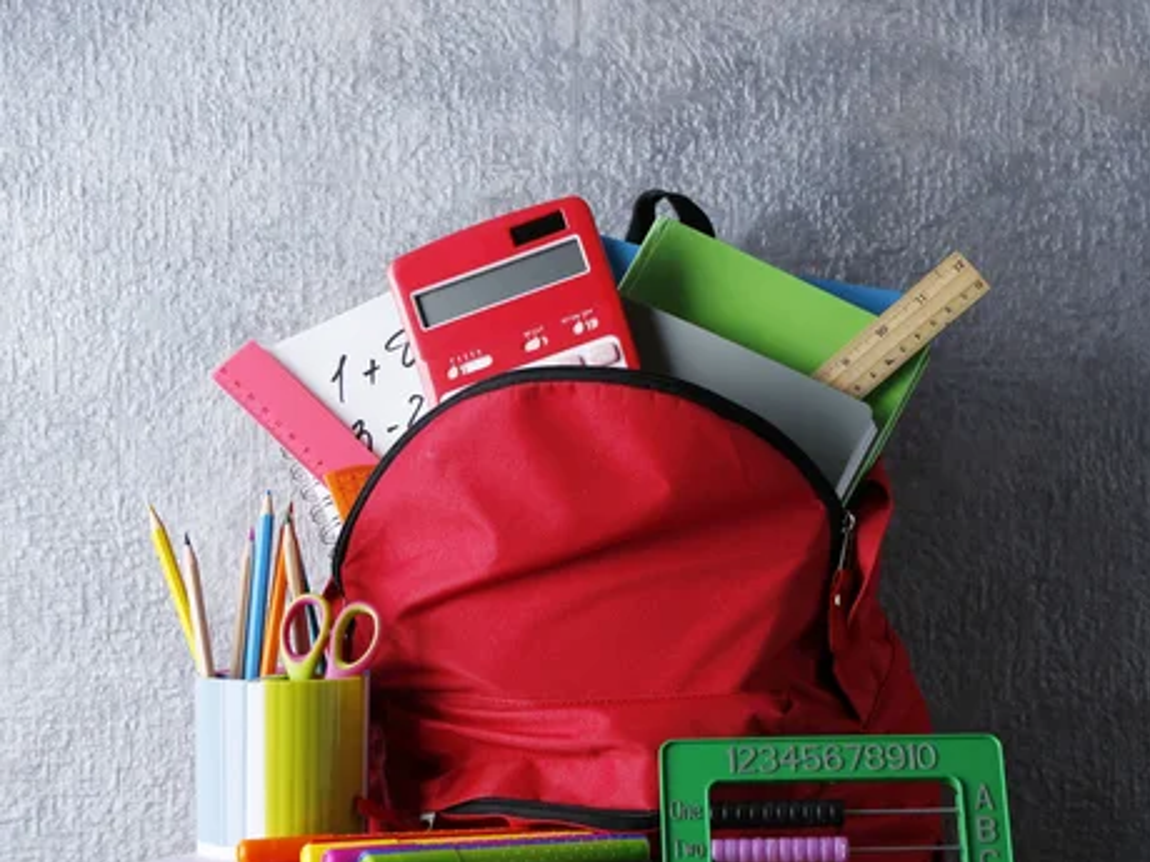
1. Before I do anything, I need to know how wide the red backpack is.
0.32 m.
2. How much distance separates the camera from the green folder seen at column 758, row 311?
1.47 m.
